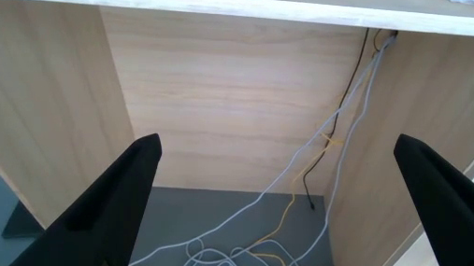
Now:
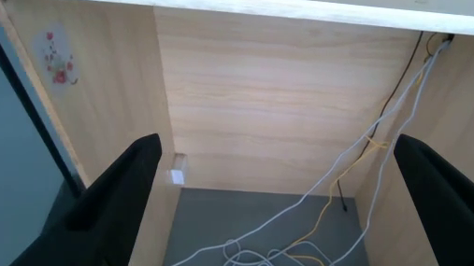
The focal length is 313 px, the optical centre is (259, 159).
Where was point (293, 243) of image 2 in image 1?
[257, 241]
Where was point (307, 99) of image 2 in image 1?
[262, 96]
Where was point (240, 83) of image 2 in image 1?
[194, 81]
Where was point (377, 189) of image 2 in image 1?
[339, 187]
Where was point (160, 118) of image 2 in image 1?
[114, 117]
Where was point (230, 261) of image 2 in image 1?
[192, 260]
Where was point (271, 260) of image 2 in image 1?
[233, 259]
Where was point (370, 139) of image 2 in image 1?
[327, 136]
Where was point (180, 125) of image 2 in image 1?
[140, 123]
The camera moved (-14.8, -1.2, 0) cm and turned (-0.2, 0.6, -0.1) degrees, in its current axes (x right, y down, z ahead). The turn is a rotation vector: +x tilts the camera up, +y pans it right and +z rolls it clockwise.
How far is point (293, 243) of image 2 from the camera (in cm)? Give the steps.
In image 1: (257, 241)
Lens distortion: small
Without the rotation = (257, 241) rotated by (0.2, -0.6, 0.1) degrees = (254, 240)
Disparity in x = 254 - 293 = -39 px
Pixels from centre = 254 - 259 = -5 px
Depth = (focal length * move right - pixels from centre * move ahead) / disparity = (313 * (-14.8) - (-5) * 0) / (-39) = (-4632.4 - 0) / (-39) = -4632.4 / (-39) = 118.8 cm
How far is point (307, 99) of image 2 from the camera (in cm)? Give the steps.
In image 1: (262, 96)
Lens distortion: small
Without the rotation = (262, 96) rotated by (0.2, -0.6, 0.1) degrees = (259, 95)
Disparity in x = 259 - 307 = -48 px
Pixels from centre = 259 - 259 = 0 px
Depth = (focal length * move right - pixels from centre * move ahead) / disparity = (313 * (-14.8) - 0 * 0) / (-48) = (-4632.4 - 0) / (-48) = -4632.4 / (-48) = 96.5 cm
